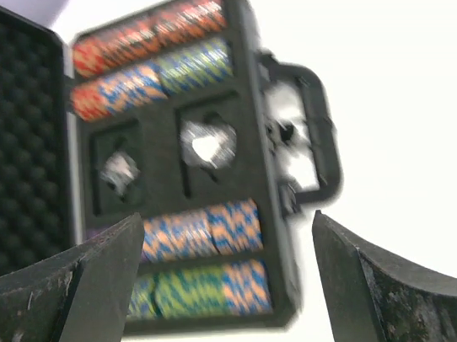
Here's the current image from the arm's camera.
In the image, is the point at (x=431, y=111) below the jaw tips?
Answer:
no
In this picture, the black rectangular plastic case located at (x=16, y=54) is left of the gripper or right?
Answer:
left
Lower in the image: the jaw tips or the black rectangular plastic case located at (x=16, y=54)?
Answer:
the jaw tips
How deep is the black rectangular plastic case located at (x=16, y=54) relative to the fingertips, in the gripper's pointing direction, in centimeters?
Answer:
23.9 cm
